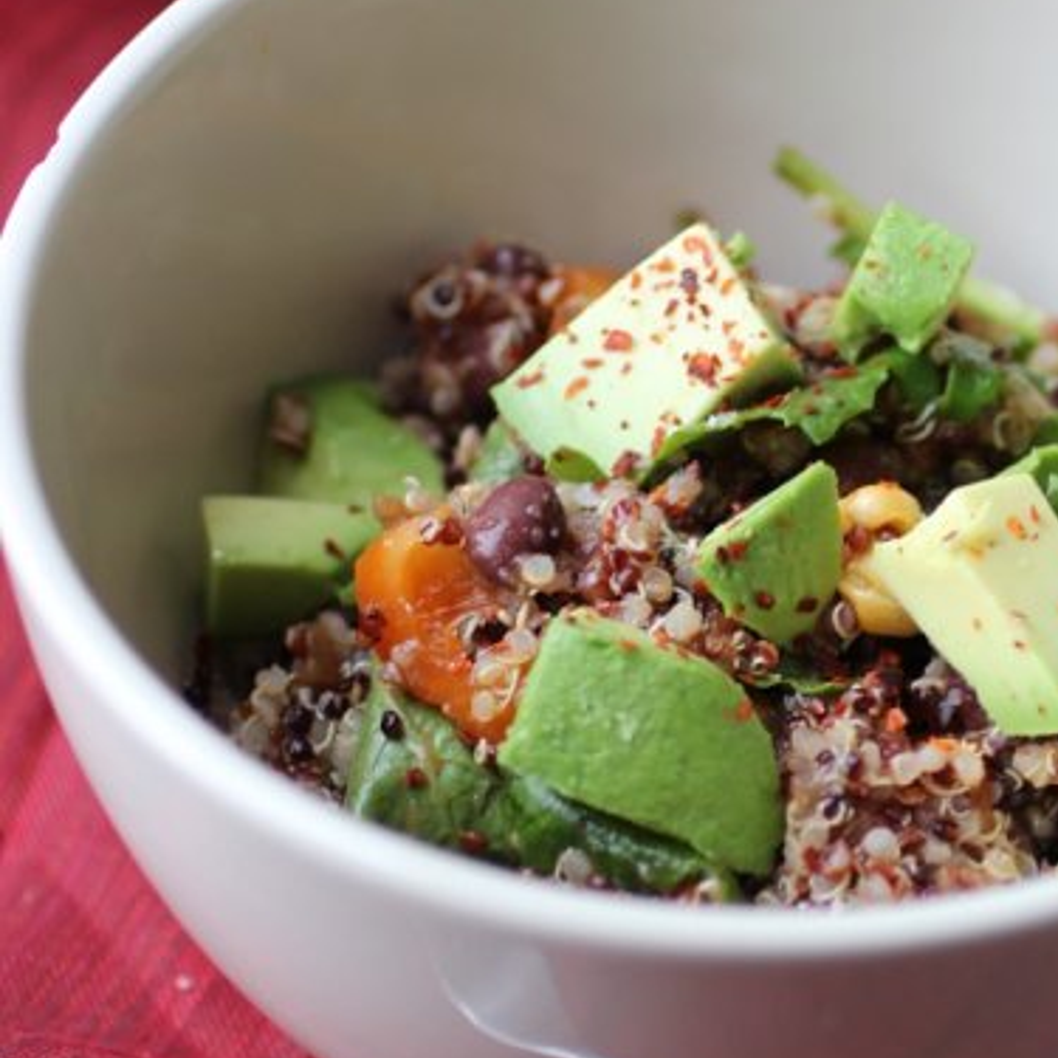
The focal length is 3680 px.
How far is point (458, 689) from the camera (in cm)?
30.0
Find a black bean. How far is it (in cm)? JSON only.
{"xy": [514, 526], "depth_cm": 30.5}
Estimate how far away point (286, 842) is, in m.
0.261
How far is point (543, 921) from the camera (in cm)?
25.4
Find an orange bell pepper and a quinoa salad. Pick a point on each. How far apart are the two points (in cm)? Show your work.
Orange bell pepper: at (430, 622), depth ≈ 30.5 cm
Quinoa salad: at (782, 574), depth ≈ 29.9 cm
Offset across the image ≈ 2.9 cm
Depth offset = 30.5 - 29.9 = 0.6 cm
Distance = √(offset across the image² + depth offset²) = √(2.9² + 0.6²) = 3.0 cm
